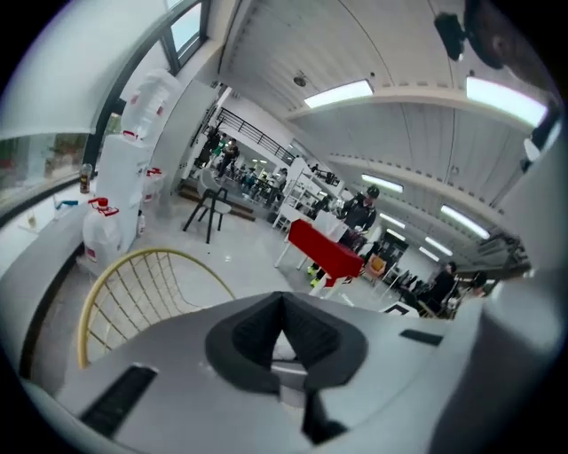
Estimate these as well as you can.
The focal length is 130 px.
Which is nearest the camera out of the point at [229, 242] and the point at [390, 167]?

The point at [229, 242]

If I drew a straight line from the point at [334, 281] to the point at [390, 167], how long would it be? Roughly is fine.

3.1 m

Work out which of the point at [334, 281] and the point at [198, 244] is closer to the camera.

The point at [334, 281]

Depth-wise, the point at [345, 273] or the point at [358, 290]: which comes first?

The point at [345, 273]

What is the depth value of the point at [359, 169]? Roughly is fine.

3.4 m

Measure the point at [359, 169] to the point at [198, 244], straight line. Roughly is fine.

4.2 m

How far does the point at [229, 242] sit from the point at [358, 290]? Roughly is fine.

3.0 m

